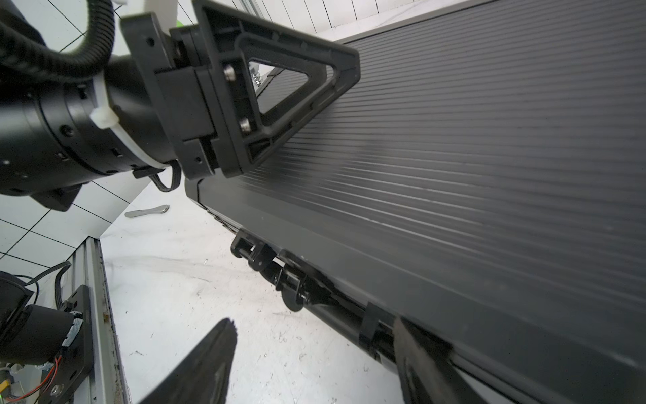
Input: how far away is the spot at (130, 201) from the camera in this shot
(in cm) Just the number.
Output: 57.9
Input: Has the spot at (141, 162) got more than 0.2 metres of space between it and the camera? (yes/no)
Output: no
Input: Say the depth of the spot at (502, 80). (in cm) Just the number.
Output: 11.7
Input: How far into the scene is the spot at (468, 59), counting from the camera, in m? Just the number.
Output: 0.138
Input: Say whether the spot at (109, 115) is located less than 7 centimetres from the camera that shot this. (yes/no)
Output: no
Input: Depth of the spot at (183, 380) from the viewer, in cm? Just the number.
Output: 6.0
